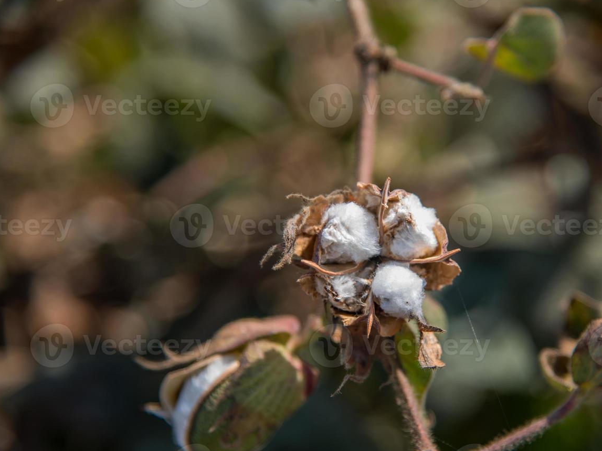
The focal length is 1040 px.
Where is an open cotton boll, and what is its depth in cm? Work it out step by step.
Pixel: (196, 394)
Endpoints: (174, 441), (222, 354)
Size in the image = √((222 − 174)² + (441 − 354)²) = 99 px
True size ≈ 3.0 cm
Depth = focal length × true size / size in the image = 1040 × 3.0 / 99 = 31.5 cm
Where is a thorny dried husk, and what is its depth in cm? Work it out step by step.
Pixel: (360, 274)
Endpoints: (331, 192), (425, 367)
Size in the image = √((425 − 331)² + (367 − 192)²) = 199 px
True size ≈ 5.6 cm
Depth = focal length × true size / size in the image = 1040 × 5.6 / 199 = 29.3 cm
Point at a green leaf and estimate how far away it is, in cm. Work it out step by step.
Pixel: (524, 44)
Endpoints: (475, 57), (563, 31)
Size in the image = √((563 − 475)² + (57 − 31)²) = 92 px
True size ≈ 3.3 cm
Depth = focal length × true size / size in the image = 1040 × 3.3 / 92 = 37.3 cm
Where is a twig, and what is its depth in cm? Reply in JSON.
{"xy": [525, 431], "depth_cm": 31.7}
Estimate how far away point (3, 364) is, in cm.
48.6
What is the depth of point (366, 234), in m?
0.293
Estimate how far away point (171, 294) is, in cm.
53.1
